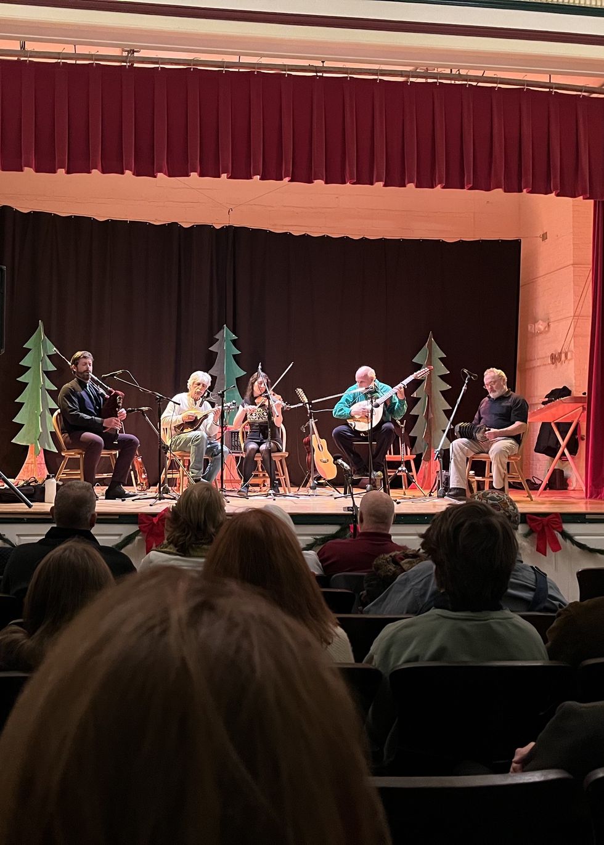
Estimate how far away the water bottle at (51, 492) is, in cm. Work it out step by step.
Opposite edges: (50, 476), (50, 505)
Physical size ≈ 22.4 cm
Size in the image = 505 − 476 = 29 px
Focal length ≈ 820 px
Depth = focal length × physical size / size in the image = 820 × 22.4 / 29 = 633.4 cm
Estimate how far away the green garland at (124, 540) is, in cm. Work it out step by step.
Opposite edges: (115, 549), (140, 531)
Physical size ≈ 19.7 cm
Size in the image = √((140 − 115)² + (549 − 531)²) = 31 px
Depth = focal length × physical size / size in the image = 820 × 19.7 / 31 = 521.1 cm
